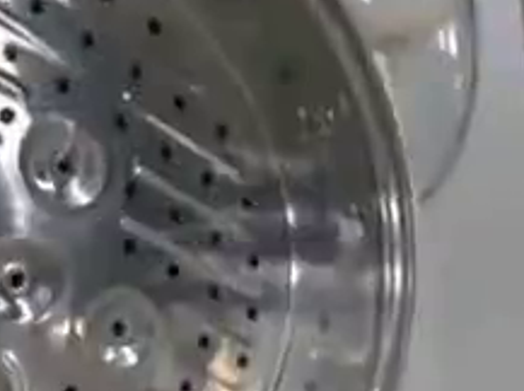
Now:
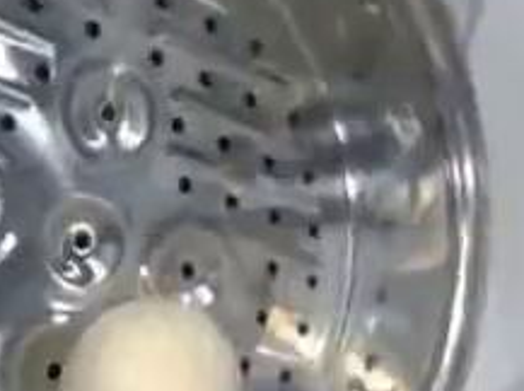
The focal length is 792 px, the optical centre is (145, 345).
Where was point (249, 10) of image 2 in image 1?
[219, 96]
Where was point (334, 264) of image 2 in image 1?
[267, 347]
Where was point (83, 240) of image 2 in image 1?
[17, 279]
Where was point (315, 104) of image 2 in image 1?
[269, 194]
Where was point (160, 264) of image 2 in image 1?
[91, 317]
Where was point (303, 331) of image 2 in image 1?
out of view
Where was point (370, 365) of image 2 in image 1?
out of view
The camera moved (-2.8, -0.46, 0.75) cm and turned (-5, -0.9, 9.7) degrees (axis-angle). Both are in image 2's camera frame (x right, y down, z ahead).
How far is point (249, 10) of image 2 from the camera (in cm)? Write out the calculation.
In image 1: (219, 96)
Lens distortion: small
With the camera's turn undone = (219, 96) rotated by (5, 0.9, -9.7) degrees = (184, 7)
Parallax in x = 184 - 249 = -65 px
Pixels from centre = 184 - 145 = 39 px
Depth = (focal length * move right - pixels from centre * move ahead) / parallax = (792 * (-2.8) - 39 * 0.75) / (-65) = (-2217.6 - 29.25) / (-65) = -2246.85 / (-65) = 34.6 cm
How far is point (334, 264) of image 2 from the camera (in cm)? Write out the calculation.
In image 1: (267, 347)
Lens distortion: small
With the camera's turn undone = (267, 347) rotated by (5, 0.9, -9.7) degrees = (273, 256)
Parallax in x = 273 - 334 = -61 px
Pixels from centre = 273 - 145 = 128 px
Depth = (focal length * move right - pixels from centre * move ahead) / parallax = (792 * (-2.8) - 128 * 0.75) / (-61) = (-2217.6 - 96) / (-61) = -2313.6 / (-61) = 37.9 cm
